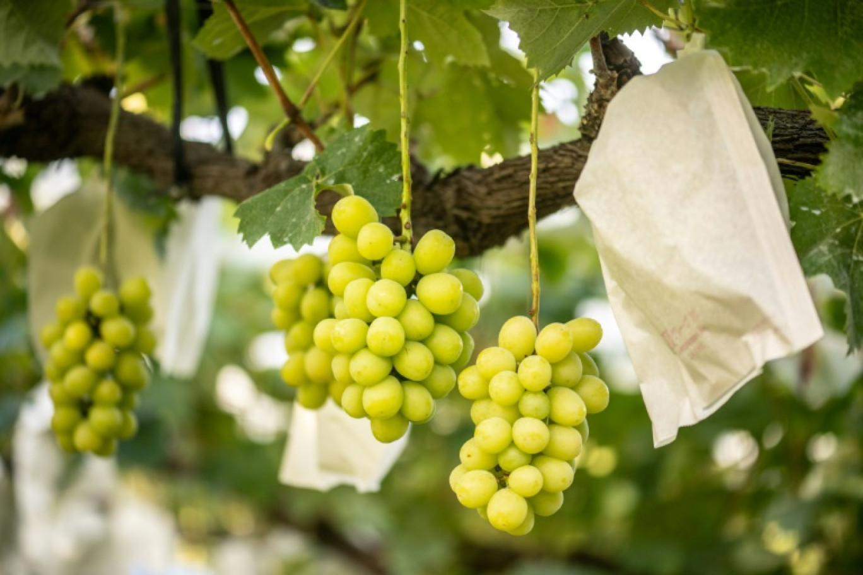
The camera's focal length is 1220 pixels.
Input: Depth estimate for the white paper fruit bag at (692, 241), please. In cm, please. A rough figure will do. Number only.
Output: 86
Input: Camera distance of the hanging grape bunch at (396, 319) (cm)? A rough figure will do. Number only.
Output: 88
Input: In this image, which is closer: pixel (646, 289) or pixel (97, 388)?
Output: pixel (646, 289)
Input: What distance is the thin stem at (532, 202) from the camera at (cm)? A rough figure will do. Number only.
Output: 89
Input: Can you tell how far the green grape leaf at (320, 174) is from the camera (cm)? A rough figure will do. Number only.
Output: 102
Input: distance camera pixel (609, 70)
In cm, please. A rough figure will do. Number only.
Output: 98
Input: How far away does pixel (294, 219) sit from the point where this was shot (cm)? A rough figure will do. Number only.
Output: 99
